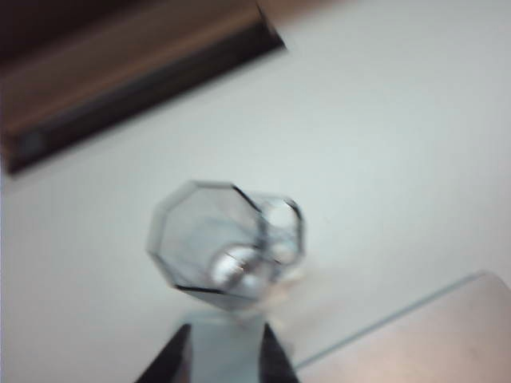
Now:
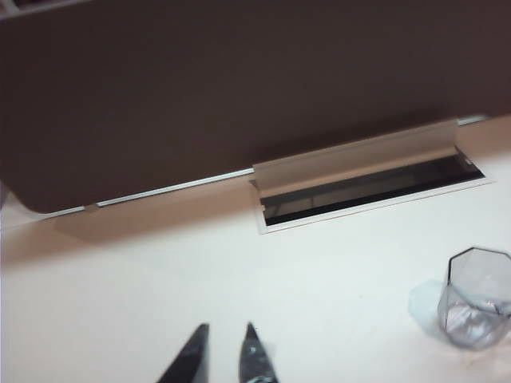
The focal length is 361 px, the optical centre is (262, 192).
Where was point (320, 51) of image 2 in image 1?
out of view
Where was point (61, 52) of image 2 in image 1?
out of view
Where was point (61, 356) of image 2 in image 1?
out of view
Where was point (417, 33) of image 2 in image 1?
out of view
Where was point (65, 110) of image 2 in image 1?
out of view
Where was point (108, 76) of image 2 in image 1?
out of view
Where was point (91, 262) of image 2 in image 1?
out of view
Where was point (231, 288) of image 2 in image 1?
out of view
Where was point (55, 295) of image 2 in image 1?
out of view
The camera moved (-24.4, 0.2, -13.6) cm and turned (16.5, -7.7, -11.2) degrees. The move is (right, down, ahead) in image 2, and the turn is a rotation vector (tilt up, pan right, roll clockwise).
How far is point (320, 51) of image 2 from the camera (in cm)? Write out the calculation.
Same point in image 1: out of view, so can't triangulate
Depth ≈ 53.7 cm
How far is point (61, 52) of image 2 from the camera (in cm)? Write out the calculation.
Same point in image 1: out of view, so can't triangulate
Depth ≈ 47.3 cm
